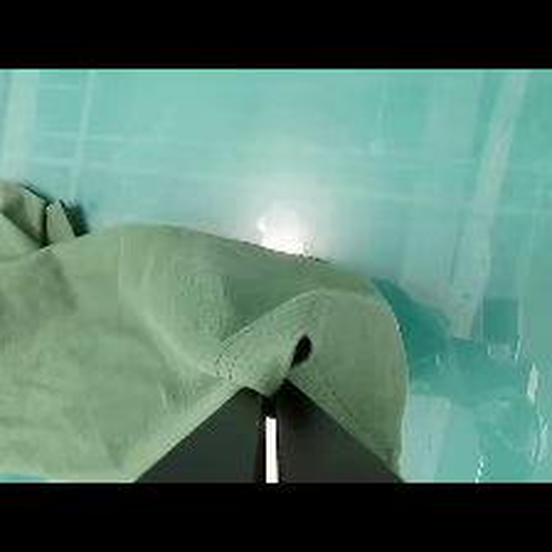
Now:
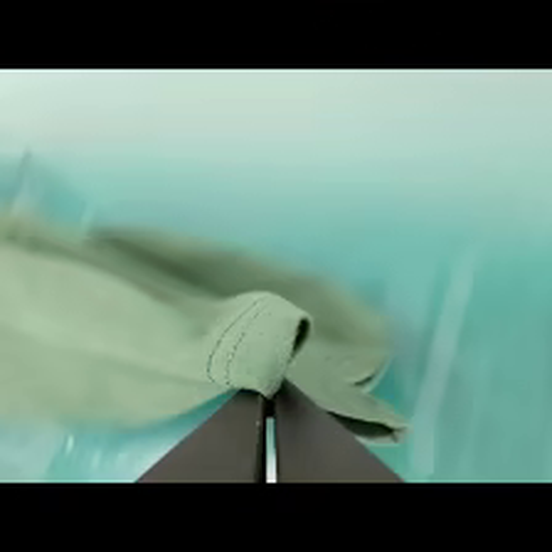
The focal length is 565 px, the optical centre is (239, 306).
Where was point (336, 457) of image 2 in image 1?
on the gripper
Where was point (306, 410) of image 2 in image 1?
on the gripper
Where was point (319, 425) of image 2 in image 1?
on the gripper
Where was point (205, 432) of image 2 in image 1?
on the gripper
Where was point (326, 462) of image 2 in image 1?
on the gripper
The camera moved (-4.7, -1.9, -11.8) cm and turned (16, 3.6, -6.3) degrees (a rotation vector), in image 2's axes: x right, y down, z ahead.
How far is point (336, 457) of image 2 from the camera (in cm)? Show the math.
Match in image 1: it moves with the camera, so can't triangulate
Depth ≈ 11.6 cm
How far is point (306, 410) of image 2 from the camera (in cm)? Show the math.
Match in image 1: it moves with the camera, so can't triangulate
Depth ≈ 14.1 cm
